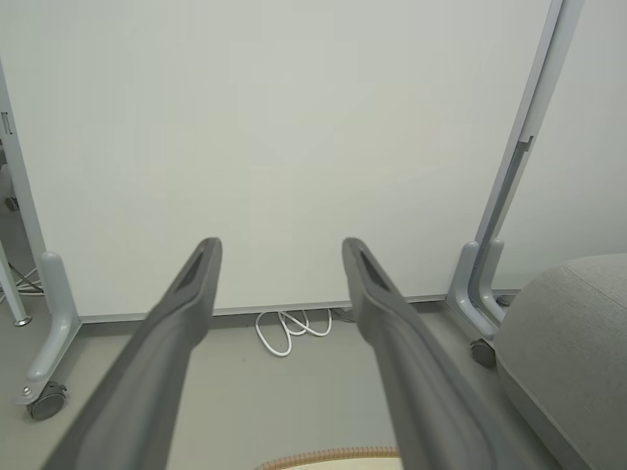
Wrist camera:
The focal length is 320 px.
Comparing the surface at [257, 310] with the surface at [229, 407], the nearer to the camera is the surface at [229, 407].
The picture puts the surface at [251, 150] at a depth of 595 mm.
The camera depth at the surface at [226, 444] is 556 mm.
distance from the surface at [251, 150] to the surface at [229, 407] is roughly 498 mm
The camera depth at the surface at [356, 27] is 542 mm.
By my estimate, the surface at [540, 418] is 565 mm from the camera.
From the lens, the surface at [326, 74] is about 566 mm away.
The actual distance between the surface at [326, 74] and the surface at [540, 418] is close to 702 mm.
